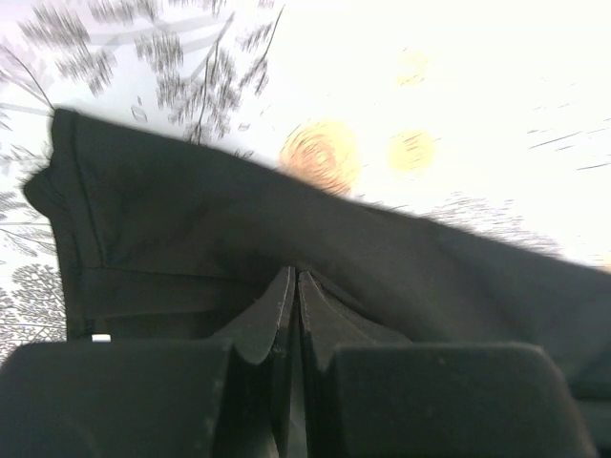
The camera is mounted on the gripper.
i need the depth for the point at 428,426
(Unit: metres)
0.029
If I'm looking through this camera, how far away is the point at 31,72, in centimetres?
15.3
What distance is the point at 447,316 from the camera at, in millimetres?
204
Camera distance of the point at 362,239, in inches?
7.4
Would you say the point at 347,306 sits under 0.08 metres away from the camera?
no
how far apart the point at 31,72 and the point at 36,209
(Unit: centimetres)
5.9
